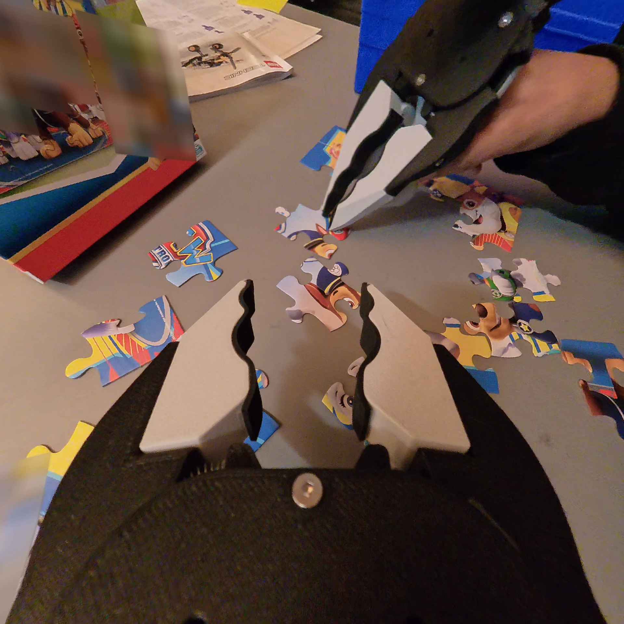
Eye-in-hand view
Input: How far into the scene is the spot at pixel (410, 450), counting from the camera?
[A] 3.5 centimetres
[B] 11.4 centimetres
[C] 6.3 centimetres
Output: C
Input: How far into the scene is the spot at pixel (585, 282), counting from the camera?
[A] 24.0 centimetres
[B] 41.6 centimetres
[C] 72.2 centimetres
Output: A
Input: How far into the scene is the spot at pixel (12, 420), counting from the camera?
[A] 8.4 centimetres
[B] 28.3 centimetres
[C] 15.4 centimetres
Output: C
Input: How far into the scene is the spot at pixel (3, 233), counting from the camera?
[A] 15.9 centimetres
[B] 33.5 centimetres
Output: A
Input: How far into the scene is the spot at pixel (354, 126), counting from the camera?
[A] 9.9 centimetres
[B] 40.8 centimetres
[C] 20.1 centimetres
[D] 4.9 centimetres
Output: C
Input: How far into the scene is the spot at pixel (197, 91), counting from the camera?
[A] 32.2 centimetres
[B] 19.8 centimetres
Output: A
